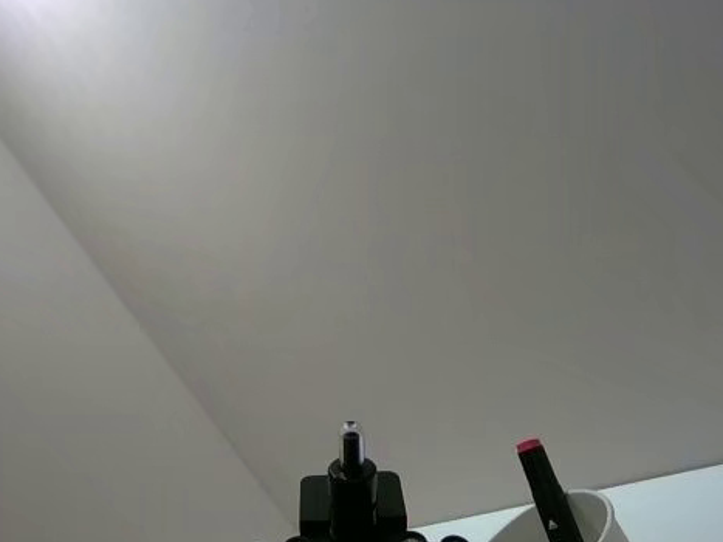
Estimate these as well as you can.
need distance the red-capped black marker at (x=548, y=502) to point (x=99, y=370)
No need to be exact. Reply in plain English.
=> As the crow flies, the red-capped black marker at (x=548, y=502) to point (x=99, y=370) is 65 cm.
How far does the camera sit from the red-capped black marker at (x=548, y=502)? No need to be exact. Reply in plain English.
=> From the lens, the red-capped black marker at (x=548, y=502) is about 33 cm away.
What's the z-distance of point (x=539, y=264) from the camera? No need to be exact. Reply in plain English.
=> The depth of point (x=539, y=264) is 50 cm.
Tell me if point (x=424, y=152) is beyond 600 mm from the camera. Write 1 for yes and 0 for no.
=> 0
